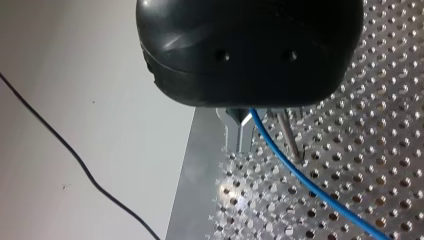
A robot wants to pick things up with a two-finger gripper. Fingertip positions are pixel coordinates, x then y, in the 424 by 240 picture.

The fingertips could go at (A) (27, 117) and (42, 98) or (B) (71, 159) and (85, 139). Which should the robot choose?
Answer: A

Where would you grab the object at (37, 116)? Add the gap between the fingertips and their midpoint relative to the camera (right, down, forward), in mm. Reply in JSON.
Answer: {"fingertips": [[38, 125], [49, 111]], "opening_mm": 28, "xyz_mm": [-285, -14, 510]}

